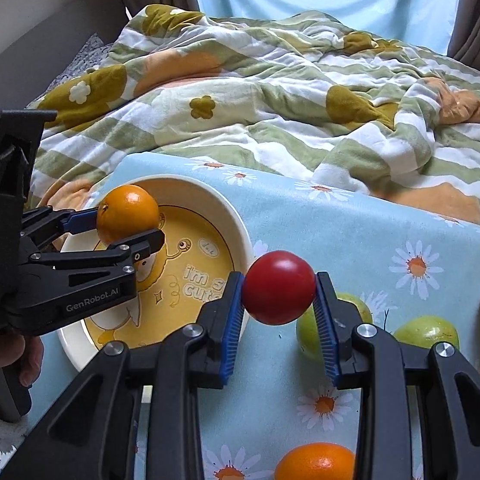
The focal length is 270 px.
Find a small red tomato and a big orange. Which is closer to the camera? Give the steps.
Small red tomato: pixel (279, 286), depth ≈ 10.3 cm
Big orange: pixel (128, 210), depth ≈ 18.1 cm
Compare the depths: 10.3 < 18.1
Answer: small red tomato
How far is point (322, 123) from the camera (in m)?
0.58
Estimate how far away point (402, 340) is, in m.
0.15
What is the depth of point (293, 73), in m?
0.64
